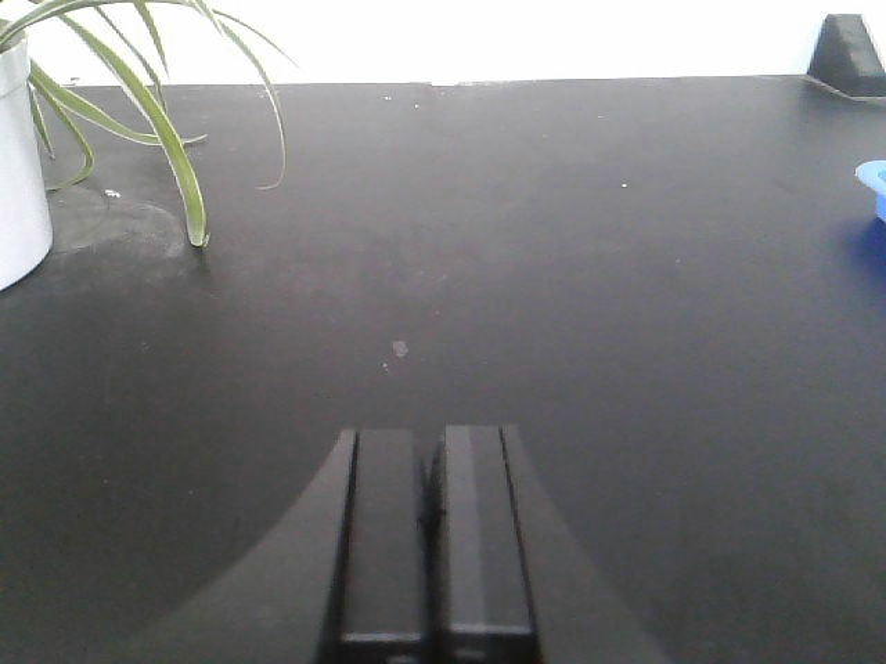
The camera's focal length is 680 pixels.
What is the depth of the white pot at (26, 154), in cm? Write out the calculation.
True size ≈ 13.7 cm
Opposite edges: (26, 49), (26, 274)
Size in the image = 274 − 49 = 225 px
Depth = focal length × true size ÷ size in the image = 680 × 13.7 ÷ 225 = 41.4 cm
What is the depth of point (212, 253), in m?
0.467
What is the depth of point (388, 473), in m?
0.104
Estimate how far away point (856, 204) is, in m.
0.538
